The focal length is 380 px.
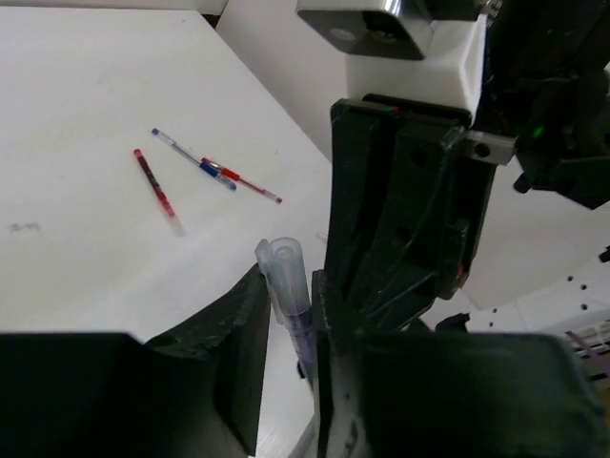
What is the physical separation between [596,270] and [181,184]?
1.730ft

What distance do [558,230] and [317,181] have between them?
46.4 centimetres

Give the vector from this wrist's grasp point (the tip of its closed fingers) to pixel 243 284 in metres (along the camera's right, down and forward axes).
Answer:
(-0.013, 0.000, -0.030)

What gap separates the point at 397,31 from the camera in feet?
0.430

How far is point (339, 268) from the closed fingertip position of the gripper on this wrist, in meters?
0.033

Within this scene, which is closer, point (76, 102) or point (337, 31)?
point (337, 31)

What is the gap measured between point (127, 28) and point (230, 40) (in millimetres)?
278

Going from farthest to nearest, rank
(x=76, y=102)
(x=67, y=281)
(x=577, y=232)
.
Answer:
(x=577, y=232) → (x=76, y=102) → (x=67, y=281)

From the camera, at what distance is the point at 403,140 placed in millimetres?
147

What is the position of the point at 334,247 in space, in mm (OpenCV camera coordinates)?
(14, 7, 177)

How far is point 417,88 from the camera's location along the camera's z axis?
0.512 ft

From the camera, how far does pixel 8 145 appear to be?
0.422 metres

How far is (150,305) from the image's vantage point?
42.6 centimetres

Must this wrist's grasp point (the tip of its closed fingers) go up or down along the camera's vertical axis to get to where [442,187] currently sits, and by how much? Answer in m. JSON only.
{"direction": "up", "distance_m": 0.035}

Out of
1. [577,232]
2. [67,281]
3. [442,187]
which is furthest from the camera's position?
[577,232]

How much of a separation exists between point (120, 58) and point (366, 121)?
59.4cm

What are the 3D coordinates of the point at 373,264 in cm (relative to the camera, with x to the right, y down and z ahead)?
(3.0, 1.4, 16.8)

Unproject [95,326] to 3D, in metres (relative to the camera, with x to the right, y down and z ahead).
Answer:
(-0.215, 0.097, 0.382)

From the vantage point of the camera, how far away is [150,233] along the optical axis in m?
0.472

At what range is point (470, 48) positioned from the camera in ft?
0.477

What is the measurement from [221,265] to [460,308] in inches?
22.12

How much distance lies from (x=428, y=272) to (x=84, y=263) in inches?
14.74

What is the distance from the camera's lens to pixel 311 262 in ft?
2.031

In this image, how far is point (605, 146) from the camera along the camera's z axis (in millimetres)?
202

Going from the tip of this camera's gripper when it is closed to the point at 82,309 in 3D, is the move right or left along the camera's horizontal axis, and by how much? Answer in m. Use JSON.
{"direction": "left", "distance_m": 0.223}

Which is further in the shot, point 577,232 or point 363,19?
point 577,232
